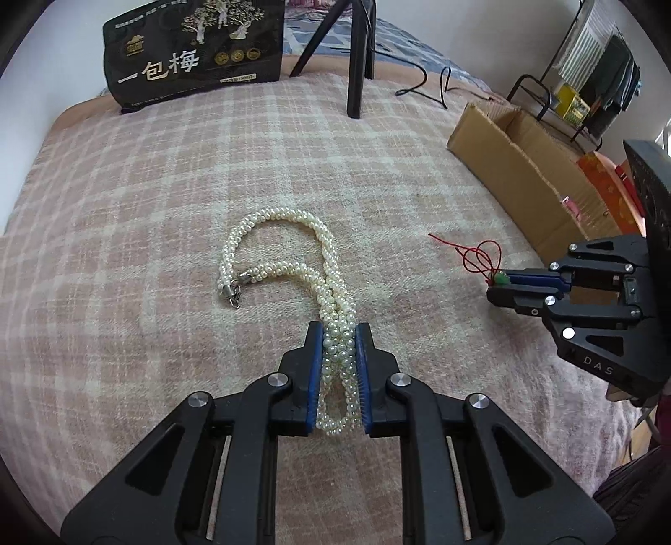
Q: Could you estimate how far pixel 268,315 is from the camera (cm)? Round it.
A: I'd say 14 centimetres.
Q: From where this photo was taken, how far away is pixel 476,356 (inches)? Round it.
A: Its depth is about 6 inches.
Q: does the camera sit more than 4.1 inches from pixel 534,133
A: yes
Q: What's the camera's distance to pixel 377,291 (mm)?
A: I'd say 155 millimetres.
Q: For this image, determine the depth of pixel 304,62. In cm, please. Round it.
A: Pixel 304,62 sits about 27 centimetres away.
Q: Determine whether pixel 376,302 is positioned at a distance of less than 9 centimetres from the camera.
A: no
